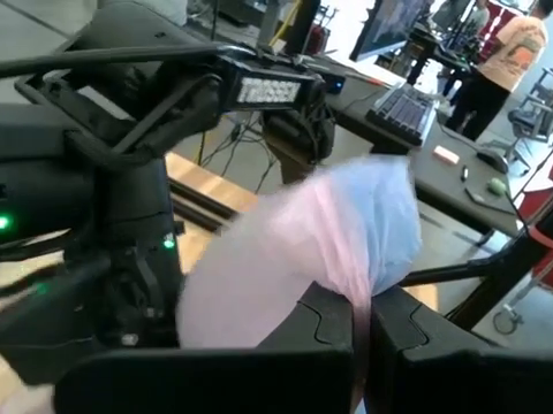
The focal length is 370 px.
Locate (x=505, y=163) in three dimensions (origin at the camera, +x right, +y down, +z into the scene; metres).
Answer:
(0.778, -0.147, 1.191)

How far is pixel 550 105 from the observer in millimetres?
3630

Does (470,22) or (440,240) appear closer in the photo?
(440,240)

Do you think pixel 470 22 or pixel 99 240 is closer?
pixel 99 240

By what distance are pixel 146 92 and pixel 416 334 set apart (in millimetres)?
194

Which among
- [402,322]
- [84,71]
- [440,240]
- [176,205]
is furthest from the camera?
[440,240]

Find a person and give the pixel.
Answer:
[510, 58]

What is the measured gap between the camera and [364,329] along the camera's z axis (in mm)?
77

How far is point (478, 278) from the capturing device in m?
0.64

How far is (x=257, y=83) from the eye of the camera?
24.0 centimetres

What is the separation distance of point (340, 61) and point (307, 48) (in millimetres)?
259

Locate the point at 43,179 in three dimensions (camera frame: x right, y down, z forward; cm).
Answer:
(-10.3, -1.2, 17.8)

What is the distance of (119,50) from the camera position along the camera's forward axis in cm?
19.4

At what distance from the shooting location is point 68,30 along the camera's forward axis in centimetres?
323.3

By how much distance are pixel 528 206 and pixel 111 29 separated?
2.54 meters

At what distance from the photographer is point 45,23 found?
3198 millimetres

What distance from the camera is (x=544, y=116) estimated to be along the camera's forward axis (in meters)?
3.61

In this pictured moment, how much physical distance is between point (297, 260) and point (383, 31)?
3.186 feet
